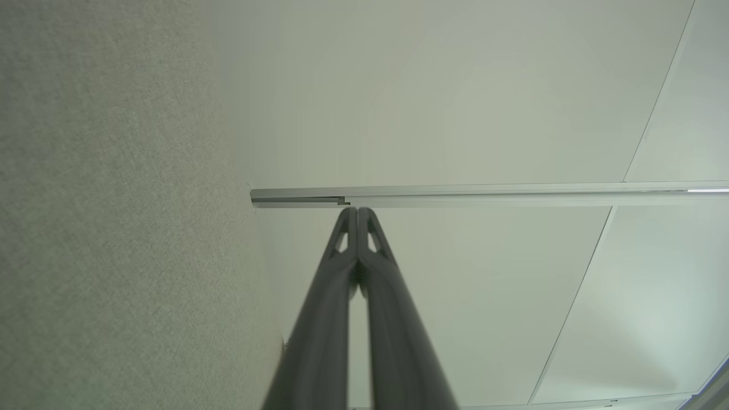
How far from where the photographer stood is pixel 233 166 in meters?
0.358

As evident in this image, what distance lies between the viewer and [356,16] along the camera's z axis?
577mm

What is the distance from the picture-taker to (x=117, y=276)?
0.574ft

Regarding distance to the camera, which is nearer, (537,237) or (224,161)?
(224,161)

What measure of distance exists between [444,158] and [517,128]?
18.6 cm

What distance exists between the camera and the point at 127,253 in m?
0.184

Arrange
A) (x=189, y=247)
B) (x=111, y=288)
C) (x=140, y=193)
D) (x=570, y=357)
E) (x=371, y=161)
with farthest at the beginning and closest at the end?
(x=570, y=357), (x=371, y=161), (x=189, y=247), (x=140, y=193), (x=111, y=288)

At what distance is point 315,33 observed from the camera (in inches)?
23.22

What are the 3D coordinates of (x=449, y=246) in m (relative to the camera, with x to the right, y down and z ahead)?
(0.253, 0.157, 0.842)

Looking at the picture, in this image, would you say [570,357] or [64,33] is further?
[570,357]

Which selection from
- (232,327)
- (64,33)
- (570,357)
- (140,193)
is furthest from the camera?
(570,357)

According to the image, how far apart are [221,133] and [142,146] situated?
13.4 cm

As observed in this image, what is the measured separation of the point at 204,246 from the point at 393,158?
0.517 m

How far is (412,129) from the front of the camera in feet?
2.239

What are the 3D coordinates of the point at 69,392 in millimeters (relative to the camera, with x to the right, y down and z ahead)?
(-160, 108, 139)

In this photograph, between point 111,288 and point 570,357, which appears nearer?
point 111,288

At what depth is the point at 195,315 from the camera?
0.836 ft

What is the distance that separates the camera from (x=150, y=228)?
20.6 centimetres

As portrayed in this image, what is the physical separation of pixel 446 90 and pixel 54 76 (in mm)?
638

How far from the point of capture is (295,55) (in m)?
0.607

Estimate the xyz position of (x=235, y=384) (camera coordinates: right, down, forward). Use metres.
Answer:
(-0.151, 0.223, 0.320)

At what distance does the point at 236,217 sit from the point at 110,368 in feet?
0.694

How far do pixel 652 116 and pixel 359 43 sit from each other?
2.390ft
